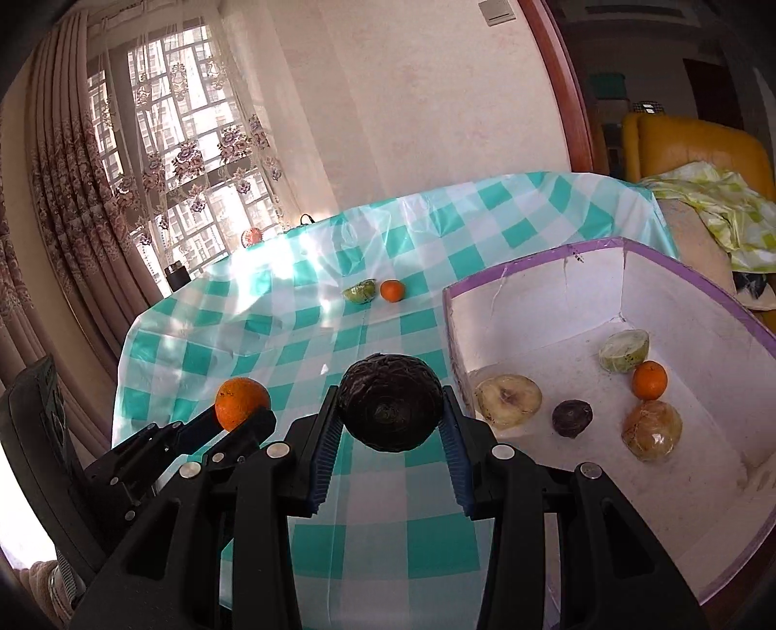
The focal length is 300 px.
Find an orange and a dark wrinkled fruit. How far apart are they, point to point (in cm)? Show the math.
Orange: pixel (241, 394), depth ~ 15.6 cm
Dark wrinkled fruit: pixel (389, 397), depth ~ 10.2 cm
Difference in the image plane ~ 8.8 cm
Depth difference = 15.6 - 10.2 = 5.4 cm
Straight-line distance = sqrt(difference in the image plane**2 + depth difference**2) = sqrt(8.8**2 + 5.4**2) = 10.3 cm
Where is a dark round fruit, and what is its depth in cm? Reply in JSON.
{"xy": [572, 416], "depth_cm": 21.7}
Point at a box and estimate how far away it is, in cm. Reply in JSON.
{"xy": [537, 316], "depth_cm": 31.2}
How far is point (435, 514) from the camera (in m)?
0.210
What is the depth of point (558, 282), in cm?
29.8
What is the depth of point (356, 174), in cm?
105.3
